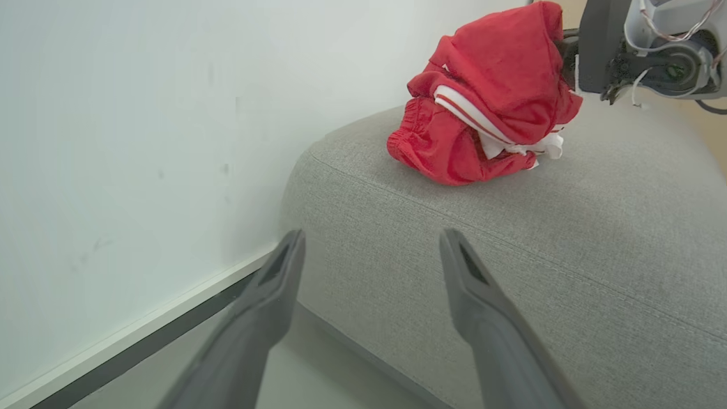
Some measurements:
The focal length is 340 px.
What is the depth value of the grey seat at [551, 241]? About 301 mm
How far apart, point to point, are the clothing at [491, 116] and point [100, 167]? About 413 mm
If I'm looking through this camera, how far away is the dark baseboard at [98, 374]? About 436 mm
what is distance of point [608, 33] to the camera About 243 mm
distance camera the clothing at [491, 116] About 309 mm
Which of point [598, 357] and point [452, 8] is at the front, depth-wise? Point [598, 357]
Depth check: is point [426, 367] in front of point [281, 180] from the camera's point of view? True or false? True
